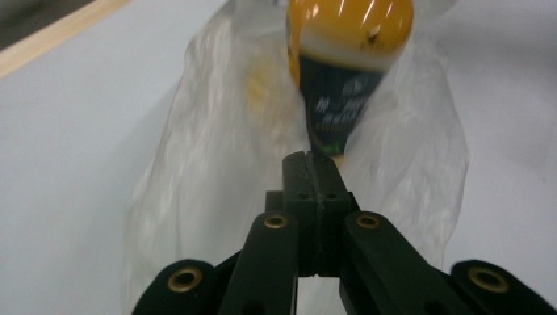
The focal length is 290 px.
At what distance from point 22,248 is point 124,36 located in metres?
0.23

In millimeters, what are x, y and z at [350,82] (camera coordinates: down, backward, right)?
(-38, -141, 35)

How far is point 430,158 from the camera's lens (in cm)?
23.8

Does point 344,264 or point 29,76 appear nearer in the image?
point 344,264

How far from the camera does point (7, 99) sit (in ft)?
0.83

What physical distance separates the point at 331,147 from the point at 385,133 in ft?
0.26

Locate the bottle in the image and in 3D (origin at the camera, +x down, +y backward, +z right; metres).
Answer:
[348,59], at (-0.045, -0.130, 0.032)

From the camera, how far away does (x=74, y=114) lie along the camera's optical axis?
0.25m

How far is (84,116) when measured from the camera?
247 mm

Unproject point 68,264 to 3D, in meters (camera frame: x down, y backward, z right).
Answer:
(0.070, -0.185, -0.137)

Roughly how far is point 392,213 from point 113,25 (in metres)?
0.34

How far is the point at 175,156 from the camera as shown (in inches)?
8.65

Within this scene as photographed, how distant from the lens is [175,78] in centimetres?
27.7

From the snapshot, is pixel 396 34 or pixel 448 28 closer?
pixel 396 34

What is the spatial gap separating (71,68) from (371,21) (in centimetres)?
28.8

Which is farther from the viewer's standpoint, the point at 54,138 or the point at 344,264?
the point at 54,138

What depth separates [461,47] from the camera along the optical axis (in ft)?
1.05

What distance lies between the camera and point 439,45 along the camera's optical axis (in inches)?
12.61
